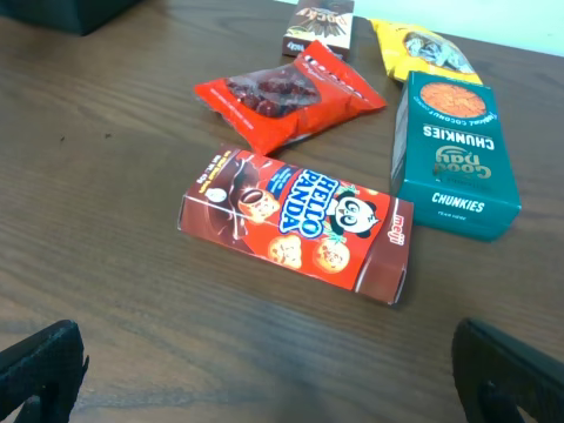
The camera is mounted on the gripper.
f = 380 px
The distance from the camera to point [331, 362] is 22 cm.
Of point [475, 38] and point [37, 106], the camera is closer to point [37, 106].
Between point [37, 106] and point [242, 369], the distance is 31 cm.
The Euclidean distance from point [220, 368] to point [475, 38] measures 56 cm.
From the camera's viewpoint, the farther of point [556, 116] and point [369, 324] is point [556, 116].
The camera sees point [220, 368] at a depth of 21 cm.
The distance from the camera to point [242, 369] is 21 cm.
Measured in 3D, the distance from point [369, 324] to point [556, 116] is 35 cm.
